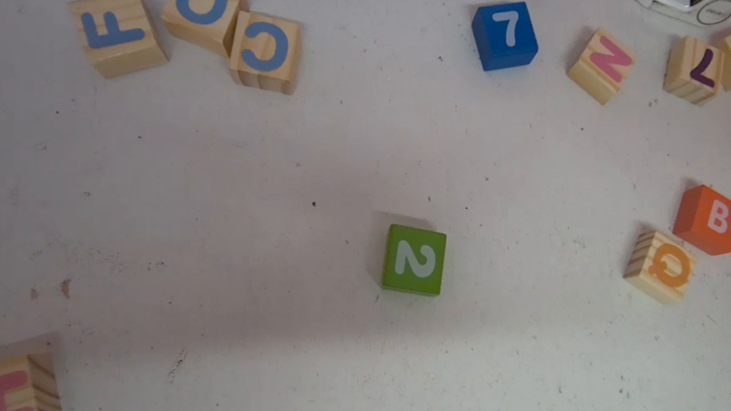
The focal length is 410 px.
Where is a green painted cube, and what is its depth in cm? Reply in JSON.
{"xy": [414, 259], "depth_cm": 20.3}
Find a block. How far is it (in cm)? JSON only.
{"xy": [117, 33], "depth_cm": 19.0}
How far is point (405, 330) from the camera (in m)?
0.213
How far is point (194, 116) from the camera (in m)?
0.206
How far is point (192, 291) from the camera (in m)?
0.196
